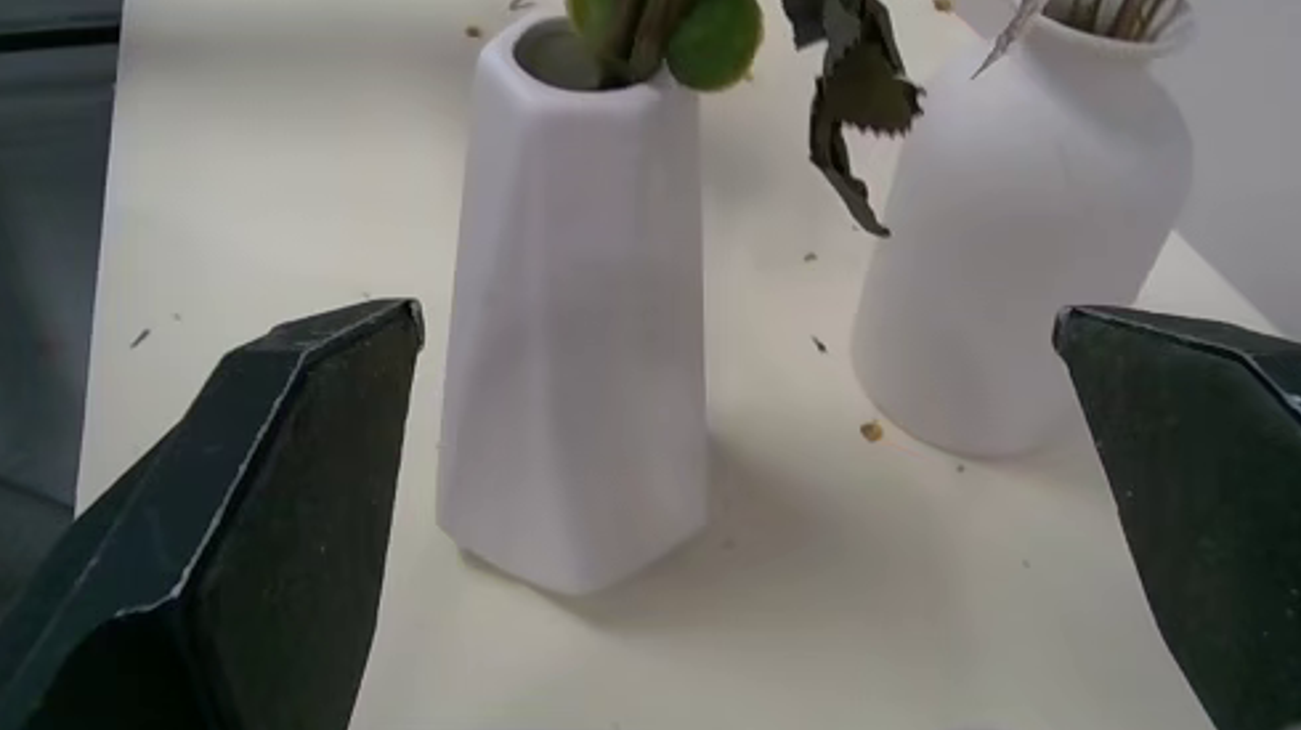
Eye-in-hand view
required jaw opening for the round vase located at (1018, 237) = 3.0 inches.
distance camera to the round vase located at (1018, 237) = 11.1 inches.
